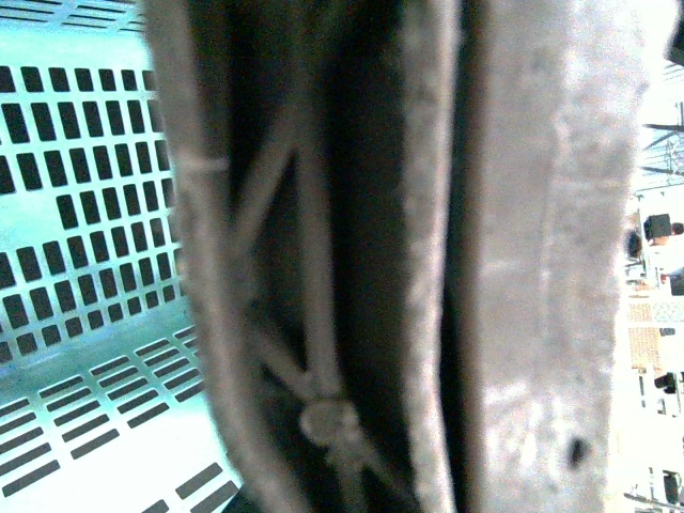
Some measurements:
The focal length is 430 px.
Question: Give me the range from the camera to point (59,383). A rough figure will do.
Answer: 25 centimetres

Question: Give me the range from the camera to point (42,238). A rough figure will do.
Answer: 25 centimetres

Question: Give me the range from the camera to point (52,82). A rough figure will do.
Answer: 23 centimetres

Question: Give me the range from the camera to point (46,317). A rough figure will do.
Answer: 25 centimetres

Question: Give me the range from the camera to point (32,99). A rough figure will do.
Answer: 23 centimetres

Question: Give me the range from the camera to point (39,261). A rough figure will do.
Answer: 25 centimetres

